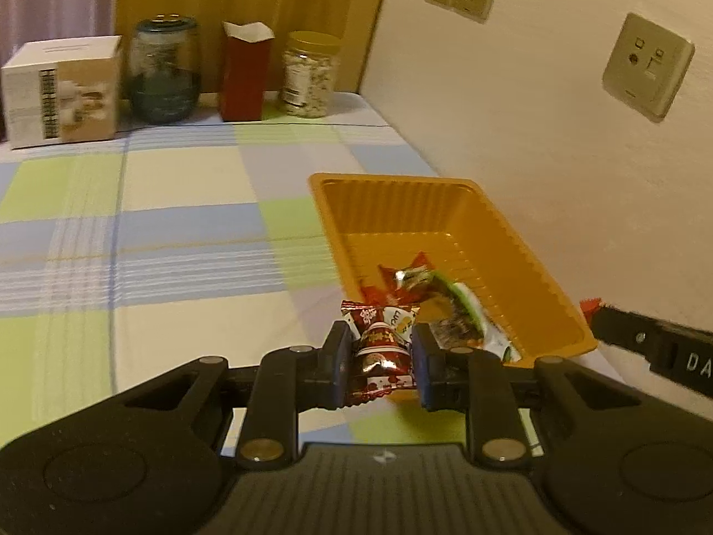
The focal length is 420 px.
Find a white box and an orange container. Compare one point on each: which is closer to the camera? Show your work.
White box: pixel (61, 87), depth ≈ 42.1 cm
Orange container: pixel (377, 219), depth ≈ 47.5 cm
Compare the depths: 42.1 < 47.5
Answer: white box
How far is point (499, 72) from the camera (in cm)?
50.6
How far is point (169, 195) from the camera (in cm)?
45.1
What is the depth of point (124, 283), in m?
0.335
